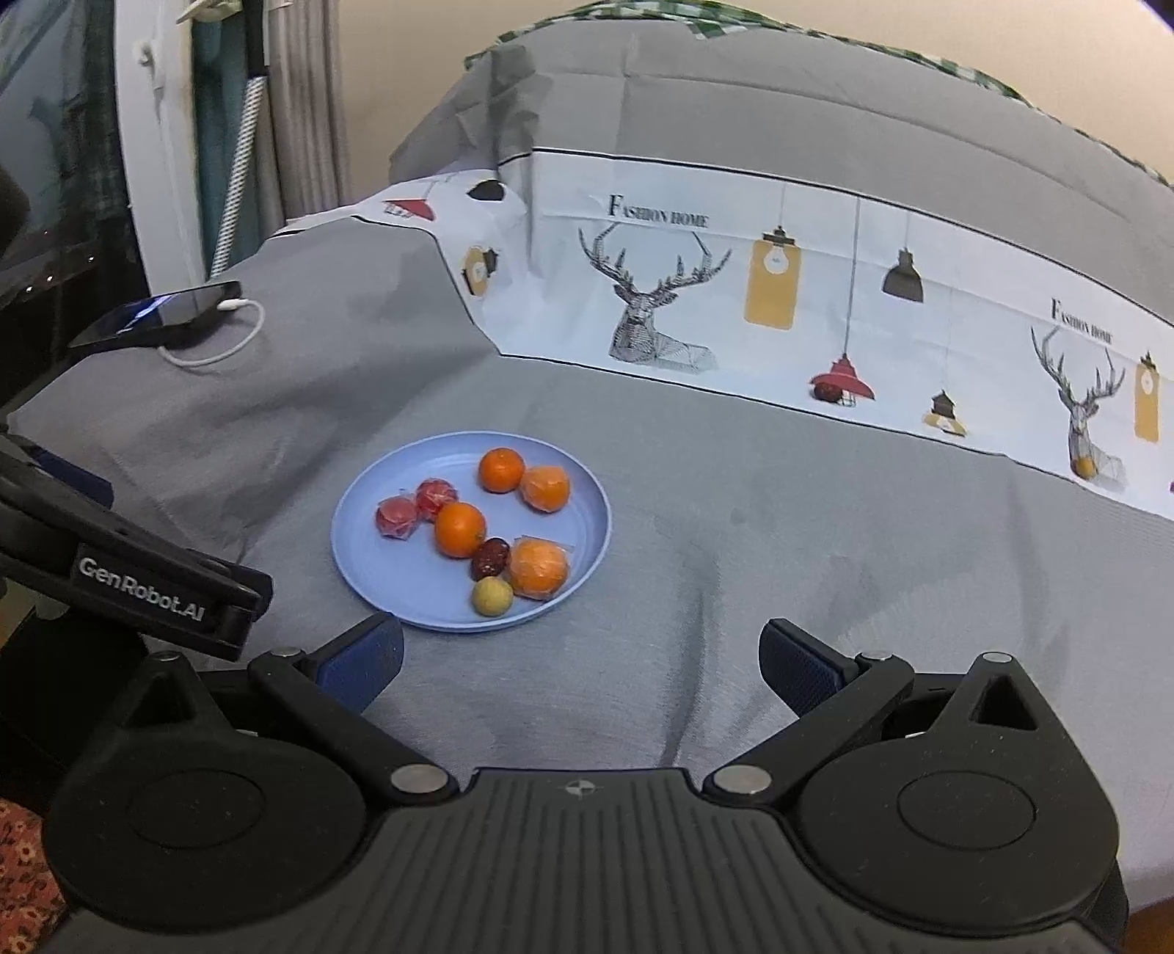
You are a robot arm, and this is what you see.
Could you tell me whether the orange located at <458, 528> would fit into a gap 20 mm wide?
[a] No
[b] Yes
[a] No

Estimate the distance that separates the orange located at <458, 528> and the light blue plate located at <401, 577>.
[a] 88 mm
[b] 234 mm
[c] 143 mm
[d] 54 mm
[d] 54 mm

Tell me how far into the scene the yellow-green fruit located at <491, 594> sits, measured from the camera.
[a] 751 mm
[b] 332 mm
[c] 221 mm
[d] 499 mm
[b] 332 mm

